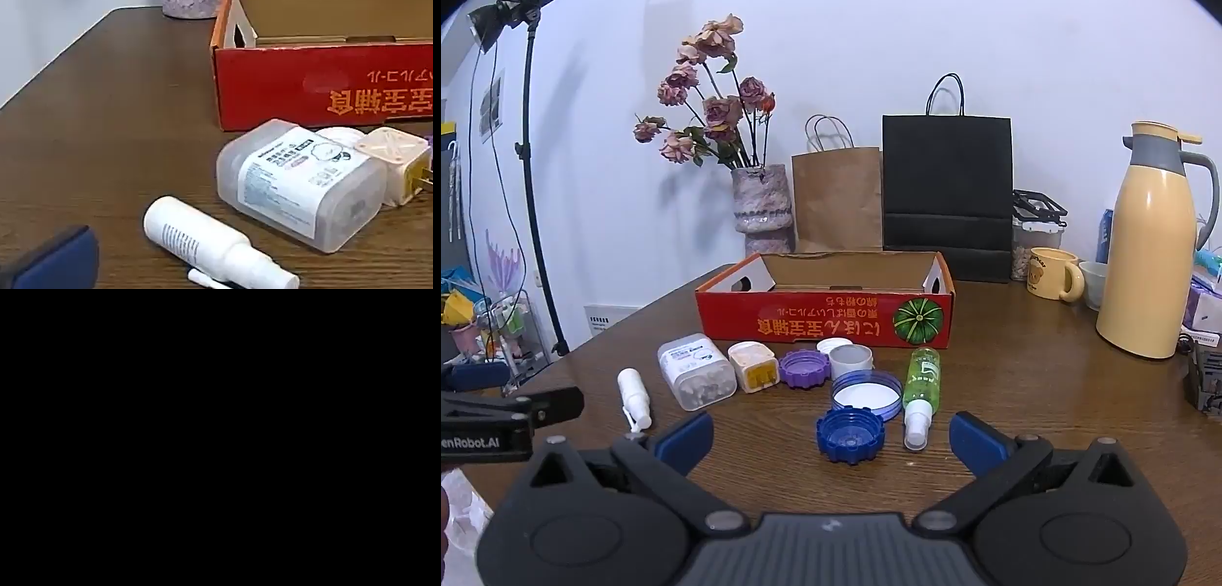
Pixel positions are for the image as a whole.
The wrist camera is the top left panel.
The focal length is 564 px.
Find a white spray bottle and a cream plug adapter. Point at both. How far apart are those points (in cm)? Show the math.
White spray bottle: pixel (216, 255), depth ≈ 27.9 cm
Cream plug adapter: pixel (396, 165), depth ≈ 33.9 cm
Gap in the image plane ≈ 11.2 cm
Depth gap = 33.9 - 27.9 = 6.0 cm
Straight-line distance = sqrt(gap in the image plane^2 + depth gap^2) = sqrt(11.2^2 + 6.0^2) = 12.7 cm
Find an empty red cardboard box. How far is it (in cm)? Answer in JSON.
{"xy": [404, 86], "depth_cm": 44.2}
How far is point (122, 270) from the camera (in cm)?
29.8
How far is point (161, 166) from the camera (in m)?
0.410
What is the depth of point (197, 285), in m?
0.287
